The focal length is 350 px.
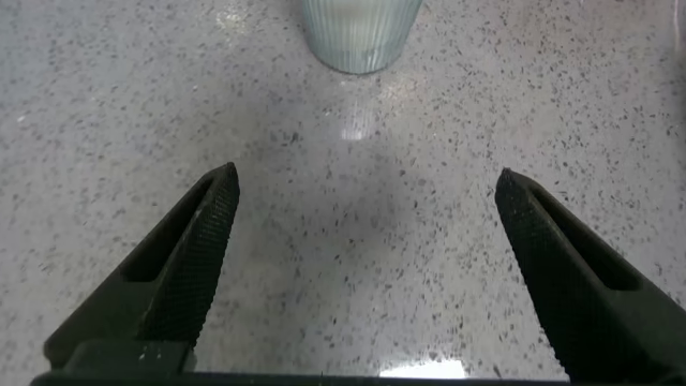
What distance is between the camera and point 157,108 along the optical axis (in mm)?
239

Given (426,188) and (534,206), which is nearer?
(534,206)

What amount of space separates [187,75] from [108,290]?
21.0 cm

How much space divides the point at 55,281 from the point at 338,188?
0.612 ft

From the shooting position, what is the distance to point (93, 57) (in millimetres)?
248

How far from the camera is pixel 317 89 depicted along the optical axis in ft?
0.789

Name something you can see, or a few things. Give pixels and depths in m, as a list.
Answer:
- cup [359,31]: 0.192 m

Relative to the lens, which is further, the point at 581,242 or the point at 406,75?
the point at 406,75

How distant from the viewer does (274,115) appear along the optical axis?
236mm

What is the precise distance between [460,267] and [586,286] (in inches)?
5.57

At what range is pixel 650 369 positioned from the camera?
0.062 meters

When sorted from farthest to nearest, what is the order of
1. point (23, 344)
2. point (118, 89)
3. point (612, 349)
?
1. point (118, 89)
2. point (23, 344)
3. point (612, 349)

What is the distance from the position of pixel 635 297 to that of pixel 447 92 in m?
0.191

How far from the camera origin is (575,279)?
3.13 inches

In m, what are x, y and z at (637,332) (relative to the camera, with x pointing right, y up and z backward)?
(0.056, -0.026, -0.064)

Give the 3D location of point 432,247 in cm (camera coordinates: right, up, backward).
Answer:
(6.0, -3.5, -21.6)

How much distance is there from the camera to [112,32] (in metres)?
0.252

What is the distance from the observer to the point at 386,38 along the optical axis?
0.659 ft
